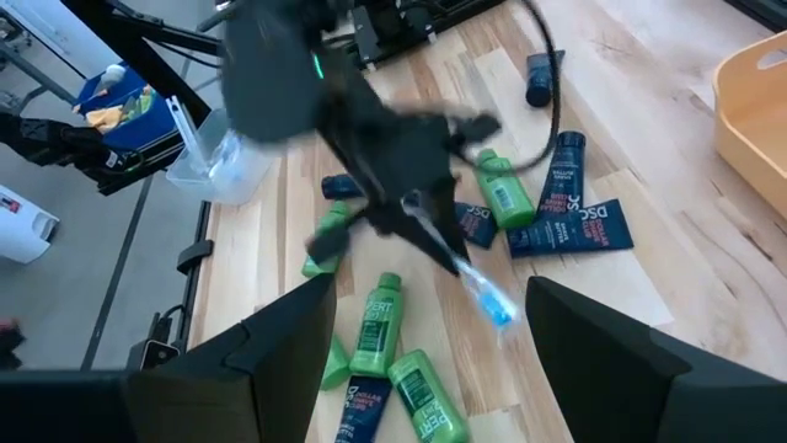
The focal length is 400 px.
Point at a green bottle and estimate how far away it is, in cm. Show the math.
Pixel: (438, 423)
Endpoints: (408, 411), (446, 393)
Apparent span = sqrt((446 - 408)**2 + (411 - 393)**2) = 42 px
Physical span ~ 3.4 cm
Distance from the camera = focal length * physical span / apparent span = 400 * 3.4 / 42 = 32.4 cm
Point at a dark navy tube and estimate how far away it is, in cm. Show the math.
Pixel: (588, 229)
Endpoints: (507, 240), (625, 223)
Apparent span = sqrt((625 - 507)**2 + (240 - 223)**2) = 119 px
Physical span ~ 10.2 cm
Distance from the camera = focal length * physical span / apparent span = 400 * 10.2 / 119 = 34.3 cm
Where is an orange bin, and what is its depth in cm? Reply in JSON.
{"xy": [750, 81], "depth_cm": 33.2}
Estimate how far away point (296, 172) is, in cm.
59.1
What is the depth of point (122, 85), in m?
3.118
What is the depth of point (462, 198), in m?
0.446
